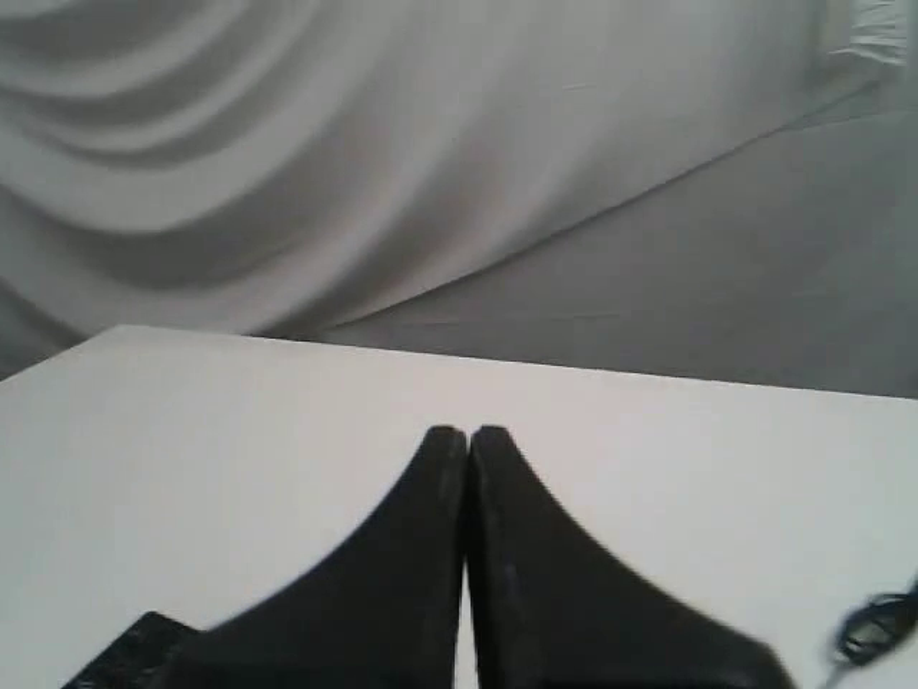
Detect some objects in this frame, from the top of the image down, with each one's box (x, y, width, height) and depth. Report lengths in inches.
gray curtain: [0, 0, 875, 375], 44.1 in
black cable: [822, 581, 96, 108], 14.8 in
black plastic object: [65, 611, 132, 78], 16.9 in

